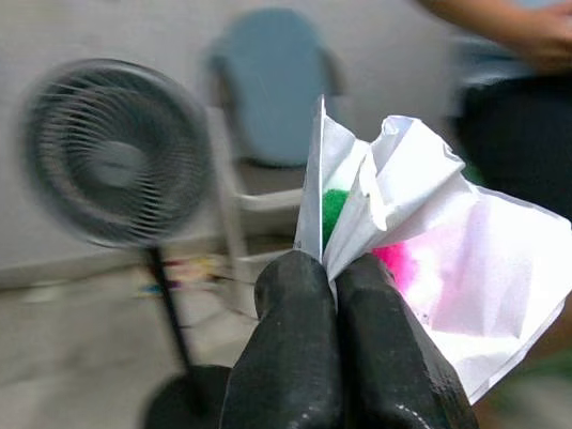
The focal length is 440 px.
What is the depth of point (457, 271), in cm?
11.3
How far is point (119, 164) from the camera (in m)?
0.591
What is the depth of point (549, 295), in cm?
10.2
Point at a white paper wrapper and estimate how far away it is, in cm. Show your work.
Position in the image: (497, 262)
Opposite edges: (314, 135), (542, 331)
Size in the image = √((542 − 314)² + (331 − 135)²) = 301 px
Physical size ≈ 7.2 cm
Depth = focal length × physical size ÷ size in the image = 440 × 7.2 ÷ 301 = 10.5 cm
